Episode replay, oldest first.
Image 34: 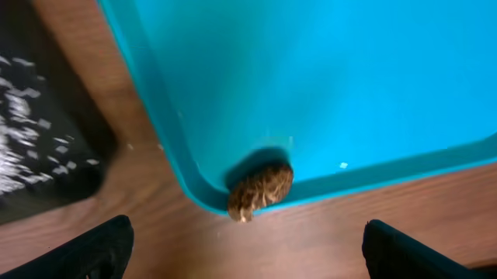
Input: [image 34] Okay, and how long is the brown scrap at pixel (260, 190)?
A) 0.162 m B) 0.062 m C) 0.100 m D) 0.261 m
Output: B
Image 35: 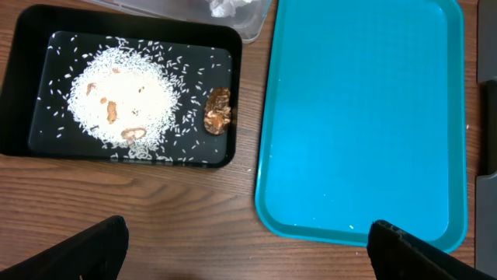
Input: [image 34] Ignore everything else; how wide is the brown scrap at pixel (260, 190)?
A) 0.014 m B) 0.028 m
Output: B
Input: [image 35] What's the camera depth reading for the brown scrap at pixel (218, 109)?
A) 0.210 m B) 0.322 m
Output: B
